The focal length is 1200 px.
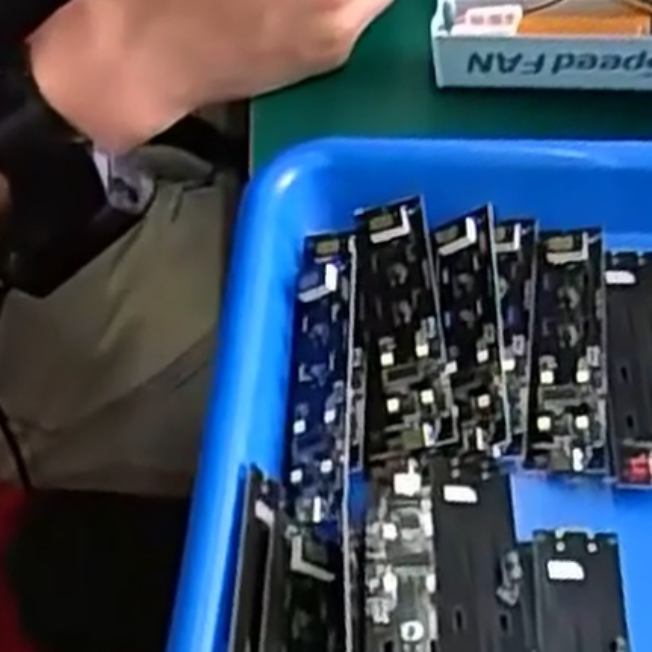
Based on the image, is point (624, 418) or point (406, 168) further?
point (406, 168)

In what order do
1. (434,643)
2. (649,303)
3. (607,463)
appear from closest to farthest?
(434,643)
(607,463)
(649,303)

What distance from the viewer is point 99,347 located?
0.61 meters

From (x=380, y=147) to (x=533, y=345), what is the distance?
8.6 centimetres

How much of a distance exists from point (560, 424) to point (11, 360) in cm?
34.3

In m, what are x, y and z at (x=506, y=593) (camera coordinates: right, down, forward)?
(0.047, 0.070, 0.322)

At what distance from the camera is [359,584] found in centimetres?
32.5

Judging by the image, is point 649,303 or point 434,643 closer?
point 434,643

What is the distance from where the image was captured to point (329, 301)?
0.38 meters

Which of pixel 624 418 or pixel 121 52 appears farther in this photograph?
pixel 121 52

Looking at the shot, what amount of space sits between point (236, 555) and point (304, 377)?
6.9cm

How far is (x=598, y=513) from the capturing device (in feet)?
1.12

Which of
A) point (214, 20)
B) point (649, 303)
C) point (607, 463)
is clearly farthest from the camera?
point (214, 20)

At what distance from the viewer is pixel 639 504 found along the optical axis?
341 mm

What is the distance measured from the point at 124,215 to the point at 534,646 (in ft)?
0.69

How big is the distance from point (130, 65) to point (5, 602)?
659 millimetres

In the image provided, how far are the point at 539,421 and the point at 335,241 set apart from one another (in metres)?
0.09

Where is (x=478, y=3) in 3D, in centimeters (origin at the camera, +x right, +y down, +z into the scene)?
(5.8, -12.2, 44.3)

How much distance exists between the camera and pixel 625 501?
1.124 feet

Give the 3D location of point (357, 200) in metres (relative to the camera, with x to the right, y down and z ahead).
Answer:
(0.011, -0.043, 0.405)

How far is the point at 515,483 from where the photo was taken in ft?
1.14

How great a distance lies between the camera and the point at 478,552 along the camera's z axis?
0.33 meters

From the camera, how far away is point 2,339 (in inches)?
23.90
